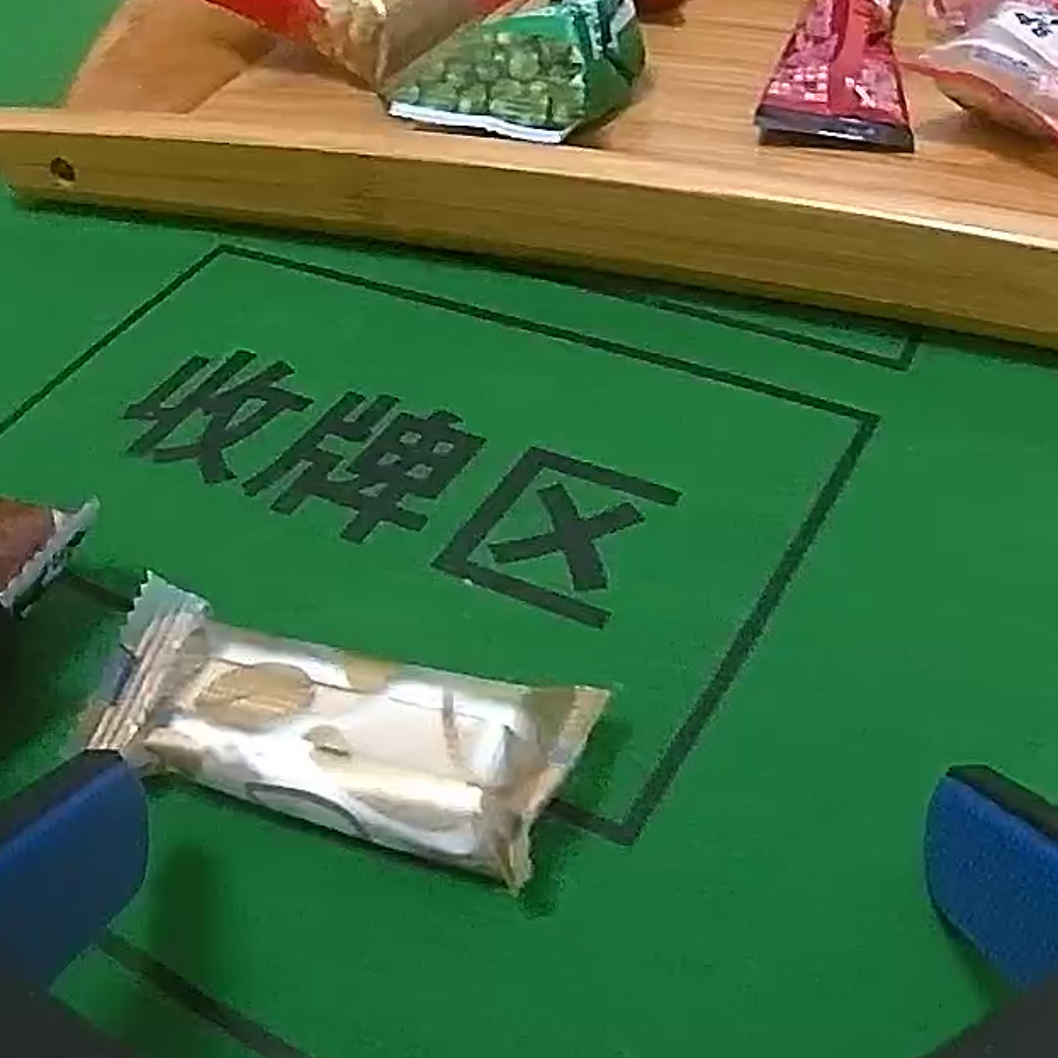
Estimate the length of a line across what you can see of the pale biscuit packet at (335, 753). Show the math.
True size: about 2.4 cm
Endpoints: (314, 823), (366, 658)
Size in pixels = sqrt((366 - 314)^2 + (823 - 658)^2) = 173 px
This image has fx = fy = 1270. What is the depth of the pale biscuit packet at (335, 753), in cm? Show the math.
Distance from the camera = focal length * true size / size in pixels = 1270 * 2.4 / 173 = 17.6 cm
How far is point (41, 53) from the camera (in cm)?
41.4
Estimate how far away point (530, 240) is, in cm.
25.8
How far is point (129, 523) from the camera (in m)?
0.221
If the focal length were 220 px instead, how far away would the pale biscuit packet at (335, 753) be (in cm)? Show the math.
Distance from the camera = focal length * true size / size in pixels = 220 * 2.4 / 173 = 3.1 cm
